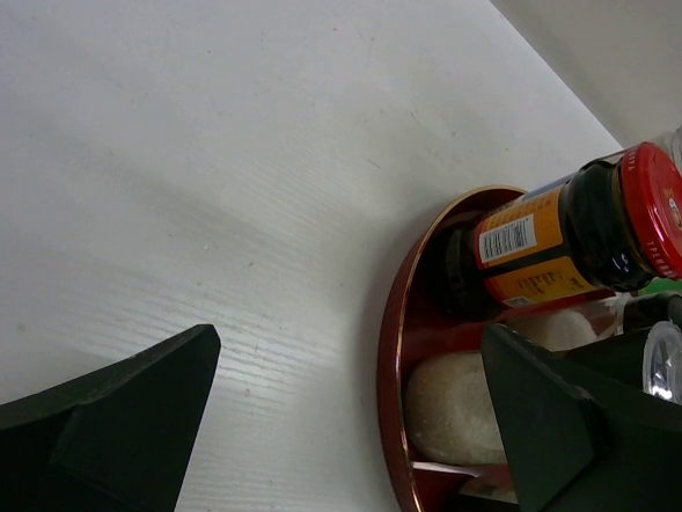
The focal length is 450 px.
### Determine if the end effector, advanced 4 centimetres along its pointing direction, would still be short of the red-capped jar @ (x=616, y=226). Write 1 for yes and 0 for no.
1

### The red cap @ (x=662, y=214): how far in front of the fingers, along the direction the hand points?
6.3 centimetres along the approach axis.

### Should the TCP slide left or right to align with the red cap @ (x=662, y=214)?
Going by the photo, right.

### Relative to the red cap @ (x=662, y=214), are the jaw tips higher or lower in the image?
In the image, the jaw tips appear lower than the red cap @ (x=662, y=214).

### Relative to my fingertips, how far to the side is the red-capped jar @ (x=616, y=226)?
It's 11.7 centimetres right.

